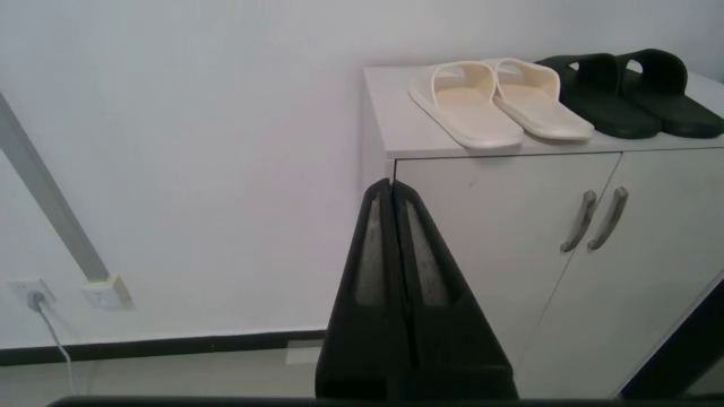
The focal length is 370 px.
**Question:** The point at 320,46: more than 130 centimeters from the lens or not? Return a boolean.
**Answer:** False

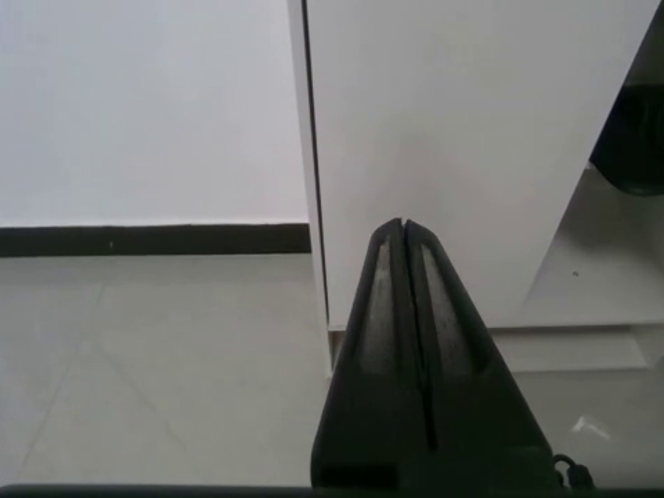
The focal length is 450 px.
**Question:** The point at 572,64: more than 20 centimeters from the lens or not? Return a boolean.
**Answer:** True

